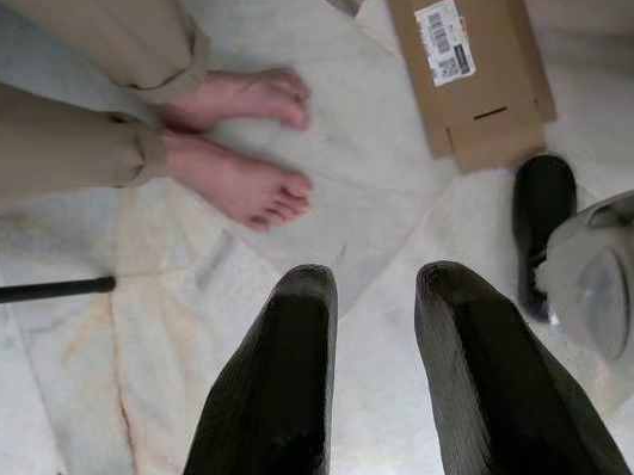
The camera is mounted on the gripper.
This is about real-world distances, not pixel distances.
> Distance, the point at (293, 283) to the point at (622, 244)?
Somewhere around 21.1 centimetres.
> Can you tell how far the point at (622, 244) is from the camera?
The depth is 22.8 centimetres.
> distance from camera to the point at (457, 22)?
Looks like 57.7 centimetres.
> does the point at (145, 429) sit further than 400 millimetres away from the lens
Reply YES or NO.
YES
